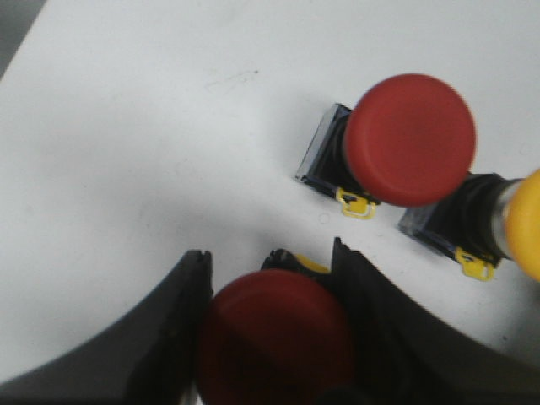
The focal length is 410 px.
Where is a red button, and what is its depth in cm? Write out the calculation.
Location: (409, 143)
Opposite edges: (389, 203), (431, 77)
Span in pixels = sqrt((431 - 389)^2 + (203 - 77)^2) = 133 px
True span ≈ 3.8 cm
Depth = focal length * true span / span in pixels = 410 * 3.8 / 133 = 11.7 cm
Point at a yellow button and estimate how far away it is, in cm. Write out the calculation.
Location: (521, 227)
Opposite edges: (522, 180), (522, 269)
Span in pixels = 269 - 180 = 89 px
True span ≈ 2.7 cm
Depth = focal length * true span / span in pixels = 410 * 2.7 / 89 = 12.4 cm
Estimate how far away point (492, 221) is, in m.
0.139
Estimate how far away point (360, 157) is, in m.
0.119
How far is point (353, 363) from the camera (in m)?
0.094
